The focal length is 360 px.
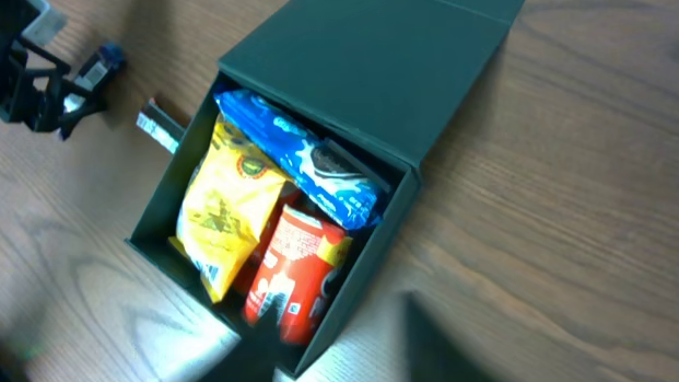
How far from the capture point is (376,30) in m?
0.324

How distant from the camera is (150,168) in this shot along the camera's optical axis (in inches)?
16.58

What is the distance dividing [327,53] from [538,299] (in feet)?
0.900

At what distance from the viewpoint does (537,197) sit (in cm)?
30.1

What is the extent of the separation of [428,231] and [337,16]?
0.718ft

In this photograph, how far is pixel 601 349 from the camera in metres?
0.276

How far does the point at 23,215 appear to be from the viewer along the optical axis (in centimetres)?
47.4

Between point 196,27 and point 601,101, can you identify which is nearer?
point 601,101

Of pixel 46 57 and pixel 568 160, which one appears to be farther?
pixel 46 57

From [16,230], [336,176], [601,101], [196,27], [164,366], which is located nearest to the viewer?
[336,176]

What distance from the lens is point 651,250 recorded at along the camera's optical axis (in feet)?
0.899

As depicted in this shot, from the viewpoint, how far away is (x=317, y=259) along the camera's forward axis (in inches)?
11.04

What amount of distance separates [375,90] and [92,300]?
1.358ft

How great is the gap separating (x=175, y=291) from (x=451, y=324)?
0.291m

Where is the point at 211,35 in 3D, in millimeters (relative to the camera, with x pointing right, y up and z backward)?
(-153, 185, -418)

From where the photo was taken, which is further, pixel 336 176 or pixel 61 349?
pixel 61 349

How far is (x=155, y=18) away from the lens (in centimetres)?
44.7

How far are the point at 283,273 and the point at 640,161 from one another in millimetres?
299

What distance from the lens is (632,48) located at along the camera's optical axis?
0.294 metres

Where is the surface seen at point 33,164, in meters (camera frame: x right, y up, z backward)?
(-0.420, 0.036, -0.480)

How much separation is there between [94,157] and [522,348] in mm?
520

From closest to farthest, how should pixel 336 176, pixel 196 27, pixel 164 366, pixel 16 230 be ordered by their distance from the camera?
pixel 336 176, pixel 164 366, pixel 196 27, pixel 16 230

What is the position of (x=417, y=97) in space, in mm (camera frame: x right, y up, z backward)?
(62, 74, -281)
